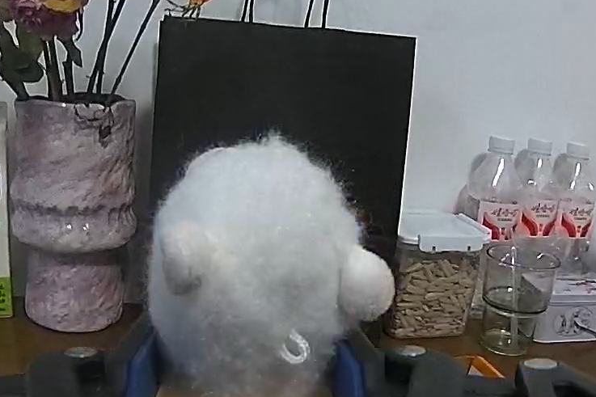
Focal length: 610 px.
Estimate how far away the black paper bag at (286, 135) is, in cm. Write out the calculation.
True size ≈ 25.1 cm
Opposite edges: (153, 121), (406, 148)
Size in pixels = √((406 - 153)² + (148 - 121)²) = 254 px
Distance = focal length · true size / size in pixels = 610 · 25.1 / 254 = 60.3 cm
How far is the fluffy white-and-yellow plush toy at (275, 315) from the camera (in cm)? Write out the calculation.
True size ≈ 4.7 cm
Opposite edges: (149, 307), (360, 321)
Size in pixels = √((360 - 149)² + (321 - 307)²) = 211 px
Distance = focal length · true size / size in pixels = 610 · 4.7 / 211 = 13.6 cm
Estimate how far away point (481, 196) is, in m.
0.697
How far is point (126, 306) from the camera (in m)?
0.666
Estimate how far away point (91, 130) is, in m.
0.562
